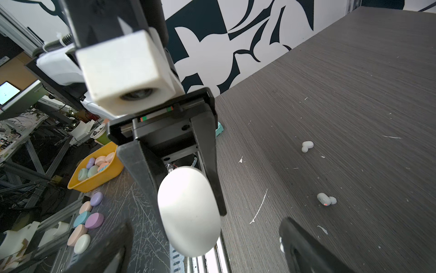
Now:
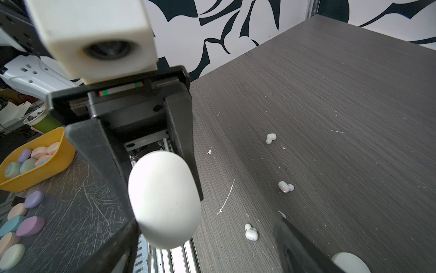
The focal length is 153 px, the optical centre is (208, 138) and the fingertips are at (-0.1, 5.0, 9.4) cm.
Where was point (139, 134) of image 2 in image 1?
[173, 149]
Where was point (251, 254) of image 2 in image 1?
[287, 269]
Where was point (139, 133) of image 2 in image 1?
[173, 149]
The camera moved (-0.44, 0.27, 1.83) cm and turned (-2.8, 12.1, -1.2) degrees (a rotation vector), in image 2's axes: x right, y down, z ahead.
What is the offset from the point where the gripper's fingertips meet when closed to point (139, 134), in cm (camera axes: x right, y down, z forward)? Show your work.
Match in image 1: (173, 149)
Lens distortion: small
Corrected for the turn = (173, 149) rotated by (2.8, -12.1, 1.2) degrees = (137, 141)
Disparity in y = 141 - 134 = 7 px, too small to triangulate
Depth ≈ 14.6 cm
Right of the camera = (x - centre x) · depth / focal length = (139 - 208) · 14.6 / 153 = -6.6 cm
Down from the camera = (y - centre y) · depth / focal length = (134 - 138) · 14.6 / 153 = -0.4 cm
Offset = (right, down, depth) - fingertips = (-6.6, -0.4, 14.6) - (-0.1, 5.0, 9.4) = (-6.5, -5.4, 5.2) cm
If I closed now, would that point be between the fingertips? no
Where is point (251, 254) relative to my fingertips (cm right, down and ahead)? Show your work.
Match in image 1: (287, 269)
Lens distortion: small
Corrected for the turn = (287, 269) rotated by (2.8, -12.1, 1.2) degrees = (245, 249)
Disparity in x = 245 - 251 = -6 px, too small to triangulate
Depth ≈ 26.5 cm
Right of the camera ≈ 7.6 cm
Down from the camera ≈ 18.9 cm
Offset = (right, down, depth) - fingertips = (7.6, 18.9, 26.5) - (-0.1, 5.0, 9.4) = (7.7, 13.9, 17.1) cm
If I closed now, would that point be between the fingertips? no
